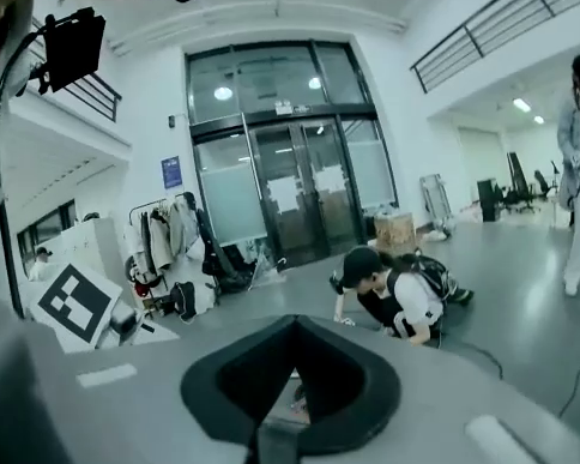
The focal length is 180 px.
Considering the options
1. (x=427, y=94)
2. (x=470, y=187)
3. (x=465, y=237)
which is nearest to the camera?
(x=465, y=237)

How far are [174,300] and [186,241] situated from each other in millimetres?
743

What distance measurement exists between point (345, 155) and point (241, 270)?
2.65 meters

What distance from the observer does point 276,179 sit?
2855 mm

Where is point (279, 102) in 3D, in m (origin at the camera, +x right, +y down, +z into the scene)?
(-0.201, -2.198, 2.683)

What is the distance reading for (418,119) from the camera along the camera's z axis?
2.75 metres

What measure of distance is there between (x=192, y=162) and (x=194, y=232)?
42.79 inches

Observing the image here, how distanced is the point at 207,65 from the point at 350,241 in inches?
167.73

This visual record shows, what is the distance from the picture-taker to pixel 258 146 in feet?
9.07

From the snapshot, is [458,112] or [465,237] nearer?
[465,237]

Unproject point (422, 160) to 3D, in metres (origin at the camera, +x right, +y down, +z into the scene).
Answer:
(2.526, -1.372, 2.815)

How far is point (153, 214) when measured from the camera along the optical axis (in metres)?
2.08

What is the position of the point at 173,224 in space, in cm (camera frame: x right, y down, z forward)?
(-144.4, -7.8, 205.2)

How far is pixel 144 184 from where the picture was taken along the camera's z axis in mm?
2293

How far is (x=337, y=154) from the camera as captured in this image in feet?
9.62

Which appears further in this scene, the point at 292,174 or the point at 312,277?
the point at 292,174

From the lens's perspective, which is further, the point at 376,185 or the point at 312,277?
the point at 376,185

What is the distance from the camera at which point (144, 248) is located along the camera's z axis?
200.9 centimetres

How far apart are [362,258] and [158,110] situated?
11.364ft

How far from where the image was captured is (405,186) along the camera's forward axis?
2805mm

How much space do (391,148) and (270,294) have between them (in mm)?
3198

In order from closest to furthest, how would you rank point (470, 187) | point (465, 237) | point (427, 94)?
1. point (465, 237)
2. point (427, 94)
3. point (470, 187)

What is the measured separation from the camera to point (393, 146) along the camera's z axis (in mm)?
2781
